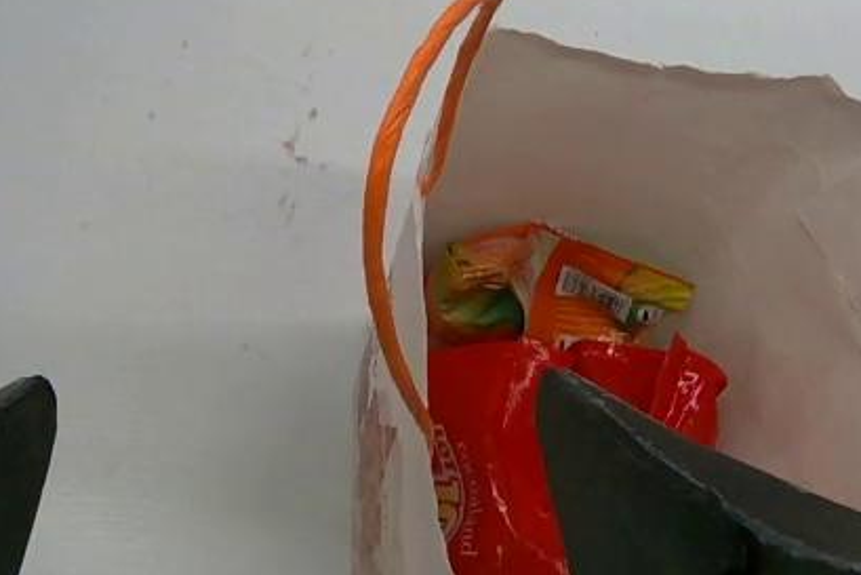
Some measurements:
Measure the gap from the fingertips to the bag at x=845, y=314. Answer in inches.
approximately 9.6 inches
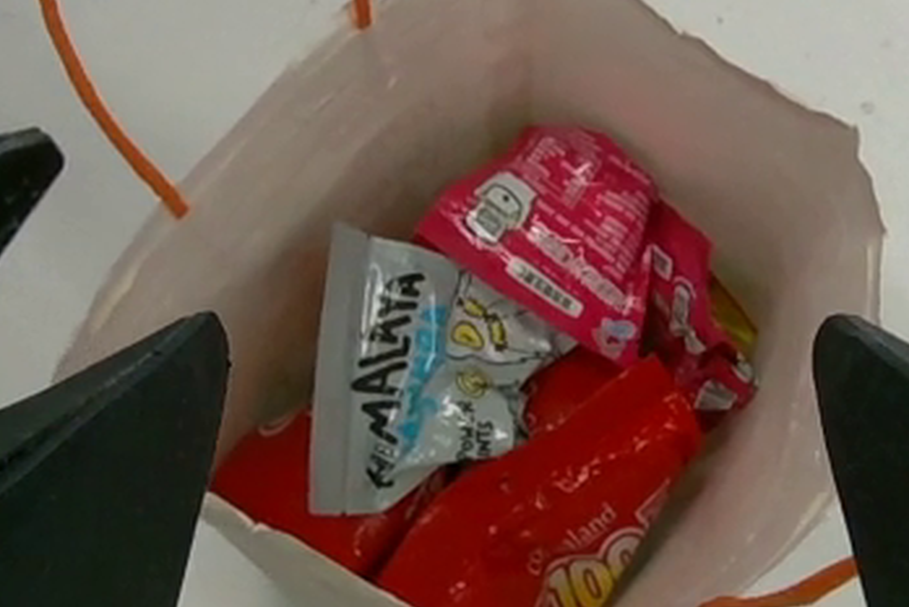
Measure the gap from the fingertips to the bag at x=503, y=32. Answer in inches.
approximately 8.7 inches
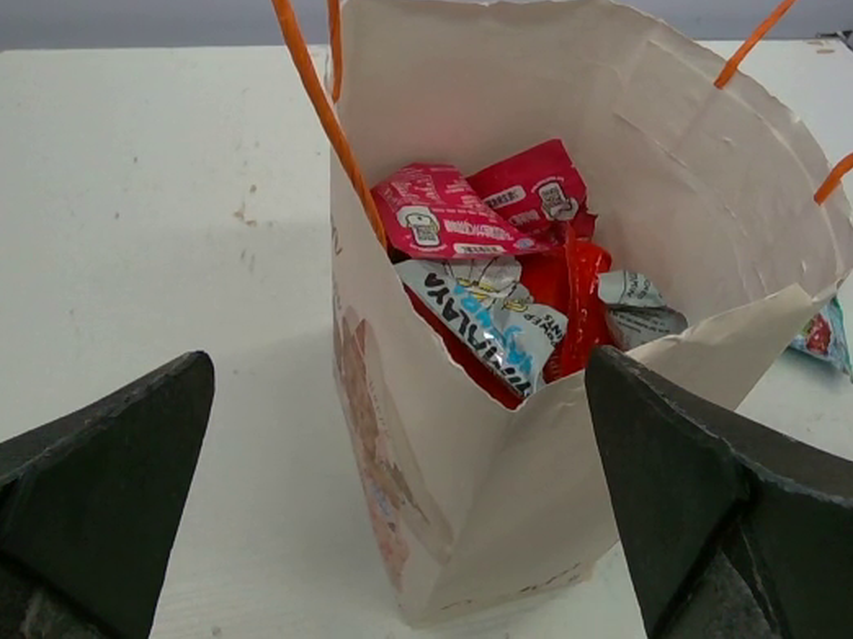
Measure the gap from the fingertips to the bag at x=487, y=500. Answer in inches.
approximately 3.4 inches
